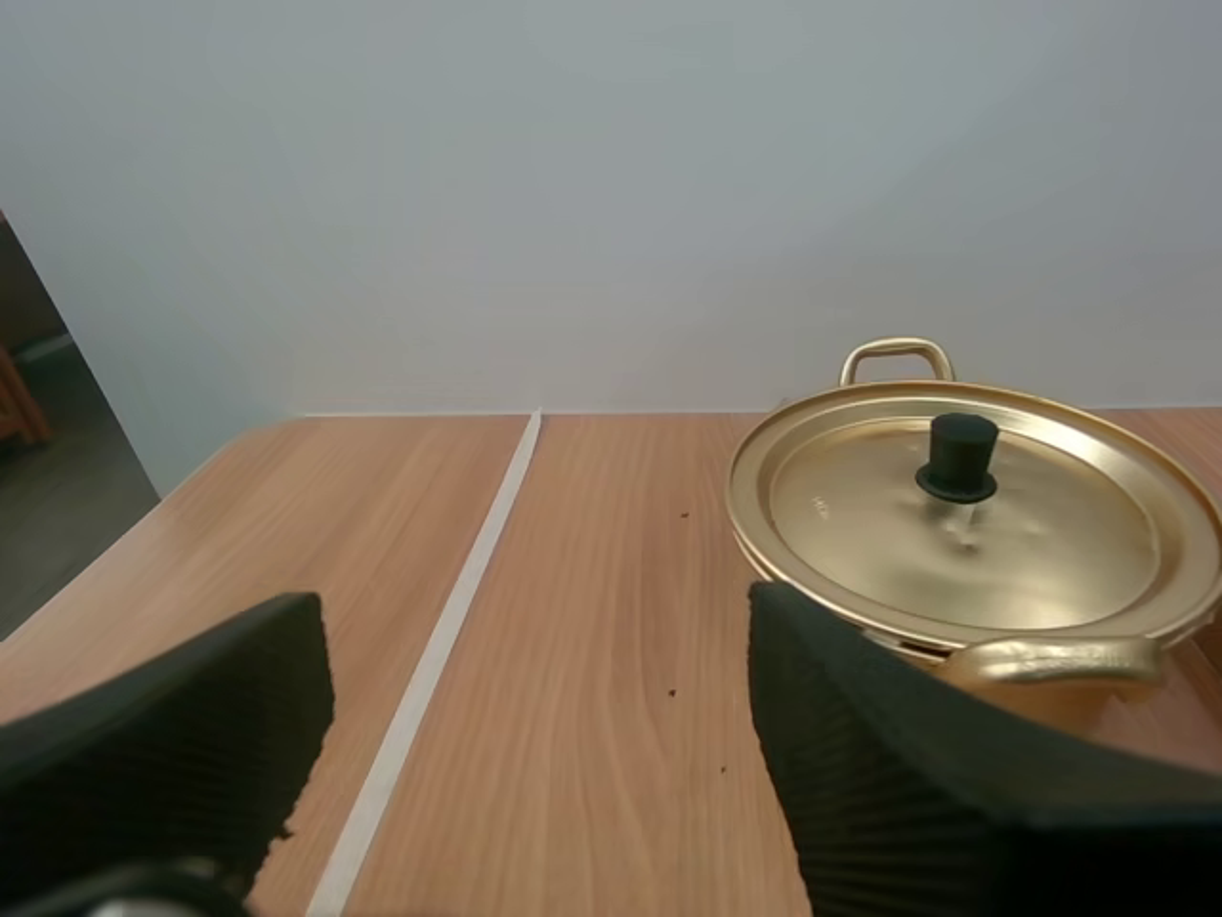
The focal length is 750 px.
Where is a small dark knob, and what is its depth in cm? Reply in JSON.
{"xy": [957, 476], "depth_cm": 26.6}
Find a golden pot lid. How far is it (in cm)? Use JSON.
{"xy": [1083, 535], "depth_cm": 25.2}
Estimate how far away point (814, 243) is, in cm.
43.2
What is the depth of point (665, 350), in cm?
48.1
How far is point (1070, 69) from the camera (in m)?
0.37
